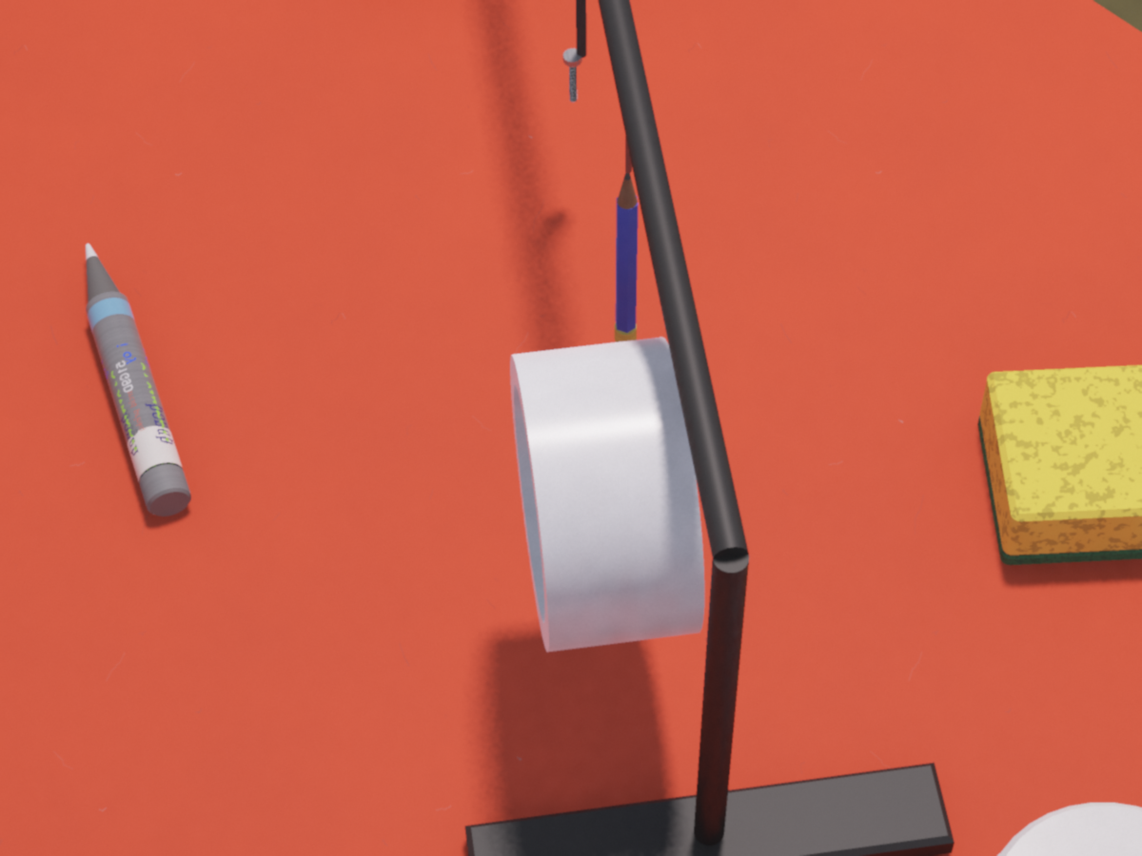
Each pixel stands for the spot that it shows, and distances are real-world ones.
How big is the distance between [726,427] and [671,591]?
0.191 metres

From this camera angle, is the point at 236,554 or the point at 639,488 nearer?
the point at 639,488

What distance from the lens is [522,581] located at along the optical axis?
3.013ft

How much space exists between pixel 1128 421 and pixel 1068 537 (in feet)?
0.159

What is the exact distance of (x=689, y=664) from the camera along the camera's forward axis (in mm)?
899

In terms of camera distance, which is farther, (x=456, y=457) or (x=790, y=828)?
(x=456, y=457)

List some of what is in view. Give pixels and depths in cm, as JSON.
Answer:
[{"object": "bolt", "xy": [572, 62], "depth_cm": 95.4}, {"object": "pencil", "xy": [626, 262], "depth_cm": 87.8}]

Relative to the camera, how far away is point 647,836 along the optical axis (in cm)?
84.8

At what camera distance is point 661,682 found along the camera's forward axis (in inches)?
35.22

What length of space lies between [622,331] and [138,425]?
182 millimetres

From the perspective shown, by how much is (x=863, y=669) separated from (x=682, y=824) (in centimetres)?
9.3

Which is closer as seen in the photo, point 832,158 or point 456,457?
point 456,457

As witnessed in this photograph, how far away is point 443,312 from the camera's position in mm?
987

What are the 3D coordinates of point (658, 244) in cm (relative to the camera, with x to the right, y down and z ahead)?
(2.6, -5.5, 76.3)

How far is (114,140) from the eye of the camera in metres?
1.039

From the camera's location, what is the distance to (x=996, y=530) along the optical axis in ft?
3.033

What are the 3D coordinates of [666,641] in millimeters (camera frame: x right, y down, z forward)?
(34, 76, 904)

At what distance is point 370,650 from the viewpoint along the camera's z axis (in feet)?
2.963
